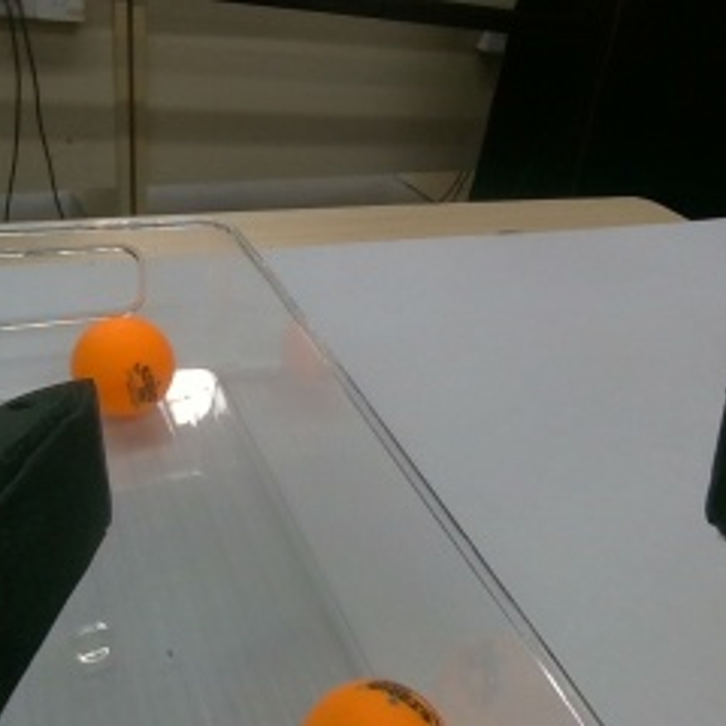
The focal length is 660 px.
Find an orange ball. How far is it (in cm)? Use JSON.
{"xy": [122, 355], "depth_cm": 25.7}
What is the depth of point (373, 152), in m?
1.720
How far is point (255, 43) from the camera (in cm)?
142.5
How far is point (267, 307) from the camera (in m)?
0.241
